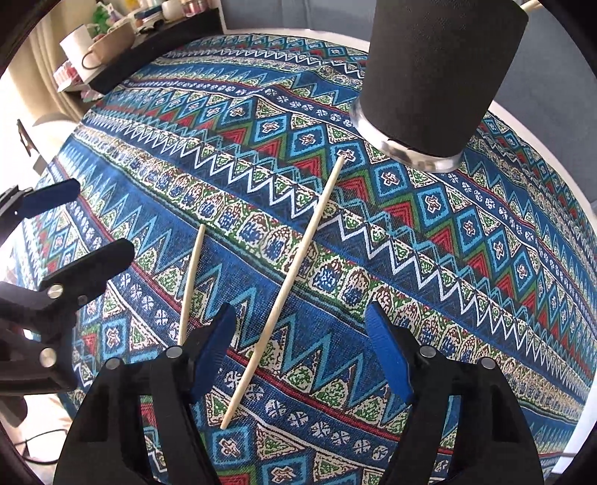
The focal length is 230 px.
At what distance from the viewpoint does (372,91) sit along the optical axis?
0.469ft

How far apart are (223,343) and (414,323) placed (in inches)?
4.20

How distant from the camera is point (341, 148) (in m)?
0.166

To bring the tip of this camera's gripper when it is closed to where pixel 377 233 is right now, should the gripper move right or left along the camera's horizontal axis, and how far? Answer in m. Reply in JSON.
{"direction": "right", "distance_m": 0.049}

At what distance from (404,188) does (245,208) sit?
0.377 feet

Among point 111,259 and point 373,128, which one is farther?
point 373,128

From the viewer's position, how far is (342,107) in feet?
0.622

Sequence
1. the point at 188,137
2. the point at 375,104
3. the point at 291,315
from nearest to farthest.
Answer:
the point at 291,315 < the point at 375,104 < the point at 188,137

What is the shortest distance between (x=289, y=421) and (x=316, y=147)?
0.620 ft

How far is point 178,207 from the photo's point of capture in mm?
151

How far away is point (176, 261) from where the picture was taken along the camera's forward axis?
136mm

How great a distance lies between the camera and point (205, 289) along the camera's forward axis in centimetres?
13.0

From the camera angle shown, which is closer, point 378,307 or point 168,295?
point 378,307

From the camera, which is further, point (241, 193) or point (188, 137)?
point (188, 137)

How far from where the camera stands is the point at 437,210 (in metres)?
0.146

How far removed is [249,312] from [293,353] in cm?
3.4

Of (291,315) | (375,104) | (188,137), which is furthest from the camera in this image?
(188,137)

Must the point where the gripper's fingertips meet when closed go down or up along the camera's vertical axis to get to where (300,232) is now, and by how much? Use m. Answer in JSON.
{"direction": "up", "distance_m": 0.046}

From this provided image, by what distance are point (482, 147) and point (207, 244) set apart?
287 mm

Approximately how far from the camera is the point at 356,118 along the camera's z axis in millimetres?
177

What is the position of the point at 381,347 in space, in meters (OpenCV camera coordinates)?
(0.037, 0.044, 0.090)

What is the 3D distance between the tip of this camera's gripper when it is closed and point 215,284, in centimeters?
5.3

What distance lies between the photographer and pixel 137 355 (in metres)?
0.113

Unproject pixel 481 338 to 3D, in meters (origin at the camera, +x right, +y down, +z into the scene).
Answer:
(0.127, 0.063, 0.112)

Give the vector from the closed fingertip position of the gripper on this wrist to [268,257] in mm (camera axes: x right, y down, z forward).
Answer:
(-19, -31, 7)

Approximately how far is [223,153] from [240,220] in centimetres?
6.8

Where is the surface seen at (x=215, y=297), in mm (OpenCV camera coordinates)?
(-49, 29, 128)
